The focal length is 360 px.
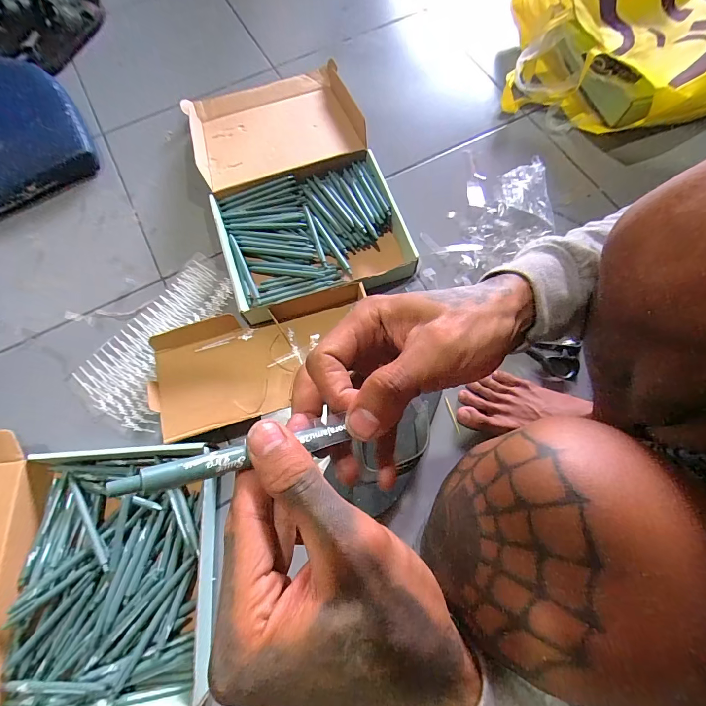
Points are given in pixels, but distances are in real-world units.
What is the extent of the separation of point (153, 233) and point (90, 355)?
24.9cm

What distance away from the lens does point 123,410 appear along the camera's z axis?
56.4cm

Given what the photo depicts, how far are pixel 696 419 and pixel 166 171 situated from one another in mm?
859

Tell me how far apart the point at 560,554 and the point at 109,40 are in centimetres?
129.4

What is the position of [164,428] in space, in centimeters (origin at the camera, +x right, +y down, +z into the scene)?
(-28.7, 11.5, 54.7)

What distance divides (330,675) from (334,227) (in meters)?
0.609

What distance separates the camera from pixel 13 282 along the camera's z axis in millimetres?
634

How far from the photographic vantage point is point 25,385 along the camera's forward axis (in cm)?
56.8

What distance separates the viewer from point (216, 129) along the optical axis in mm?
715

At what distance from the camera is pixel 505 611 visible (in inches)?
5.26

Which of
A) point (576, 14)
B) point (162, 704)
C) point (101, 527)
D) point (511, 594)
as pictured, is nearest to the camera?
point (511, 594)

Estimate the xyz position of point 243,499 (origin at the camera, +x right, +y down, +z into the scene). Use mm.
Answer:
(-47, 63, 155)

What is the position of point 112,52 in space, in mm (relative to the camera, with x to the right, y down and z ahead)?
(-599, -747, 895)

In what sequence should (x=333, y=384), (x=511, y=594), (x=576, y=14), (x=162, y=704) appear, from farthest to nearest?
1. (x=576, y=14)
2. (x=162, y=704)
3. (x=333, y=384)
4. (x=511, y=594)

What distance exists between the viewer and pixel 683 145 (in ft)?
2.249

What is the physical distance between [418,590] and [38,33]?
1.231 meters

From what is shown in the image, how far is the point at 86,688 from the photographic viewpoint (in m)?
0.421

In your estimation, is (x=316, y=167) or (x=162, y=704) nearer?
(x=162, y=704)

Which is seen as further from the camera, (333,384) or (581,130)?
(581,130)

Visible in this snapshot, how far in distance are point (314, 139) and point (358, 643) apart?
0.798 m

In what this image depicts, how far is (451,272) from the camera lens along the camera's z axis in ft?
2.065

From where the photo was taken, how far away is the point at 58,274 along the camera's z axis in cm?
64.0

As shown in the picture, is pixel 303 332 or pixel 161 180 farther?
pixel 161 180
